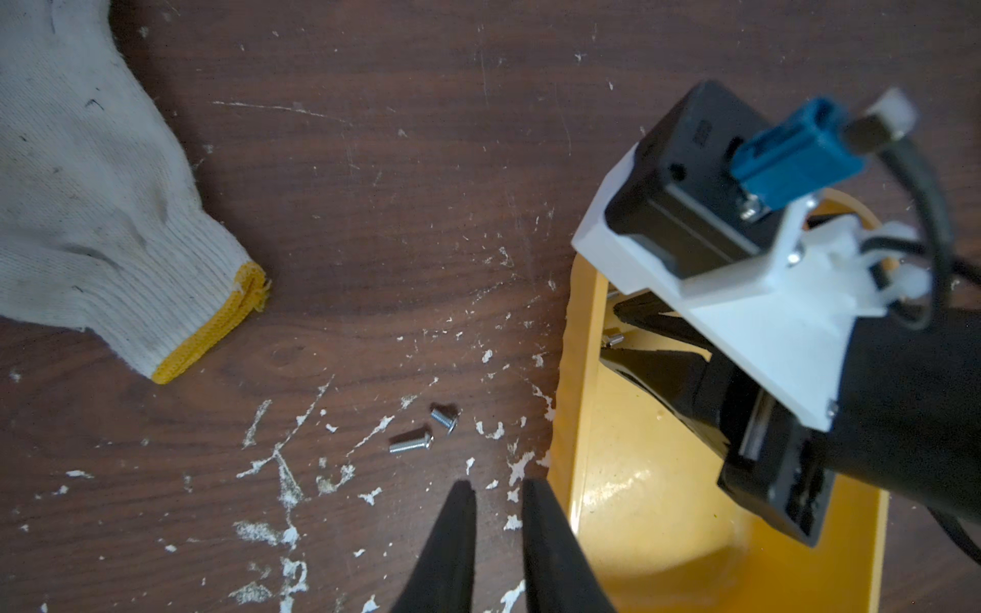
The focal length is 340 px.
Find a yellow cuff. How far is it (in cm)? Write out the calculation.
Position in the image: (250, 295)
Opposite edges: (180, 374), (264, 273)
Size in the image = sqrt((264 - 180)**2 + (374 - 273)**2) = 131 px
True size ~ 6.5 cm
Distance = focal length * true size / size in the image = 340 * 6.5 / 131 = 16.9 cm
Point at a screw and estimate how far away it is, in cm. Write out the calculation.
Position in the image: (414, 443)
Opposite edges: (390, 452), (432, 437)
Size in the image = sqrt((432 - 390)**2 + (452 - 437)**2) = 45 px
True size ~ 2.5 cm
Distance = focal length * true size / size in the image = 340 * 2.5 / 45 = 18.9 cm
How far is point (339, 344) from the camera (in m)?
0.19
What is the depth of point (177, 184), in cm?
16.6
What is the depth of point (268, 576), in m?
0.18
